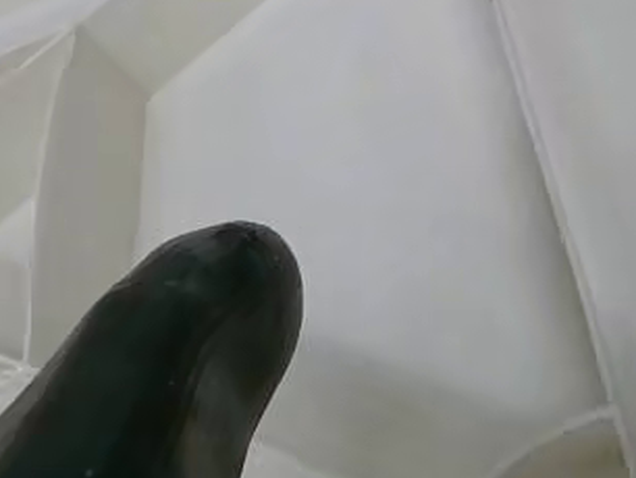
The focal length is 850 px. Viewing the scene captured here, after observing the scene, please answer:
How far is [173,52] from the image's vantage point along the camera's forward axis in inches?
9.09

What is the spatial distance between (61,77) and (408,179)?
88 mm

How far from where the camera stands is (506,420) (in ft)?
0.452

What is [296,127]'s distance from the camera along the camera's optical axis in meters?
0.203

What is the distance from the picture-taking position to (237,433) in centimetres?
8.4

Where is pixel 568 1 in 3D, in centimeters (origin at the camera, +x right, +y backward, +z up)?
(5.5, -17.8, 5.3)

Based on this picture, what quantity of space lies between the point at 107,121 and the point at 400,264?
0.090m

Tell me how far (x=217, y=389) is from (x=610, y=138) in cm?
10.5

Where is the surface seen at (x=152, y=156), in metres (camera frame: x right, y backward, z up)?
(-0.041, -0.219, 0.021)

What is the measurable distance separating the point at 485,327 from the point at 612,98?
52 millimetres

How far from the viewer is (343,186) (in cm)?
18.7

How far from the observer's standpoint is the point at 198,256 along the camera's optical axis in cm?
8.6

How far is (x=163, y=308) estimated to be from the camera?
0.248ft

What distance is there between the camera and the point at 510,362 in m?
0.144

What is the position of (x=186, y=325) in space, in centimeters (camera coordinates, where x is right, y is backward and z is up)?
(-1.1, -7.4, -0.7)

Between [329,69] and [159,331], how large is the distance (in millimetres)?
146

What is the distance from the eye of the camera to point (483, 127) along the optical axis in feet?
0.585
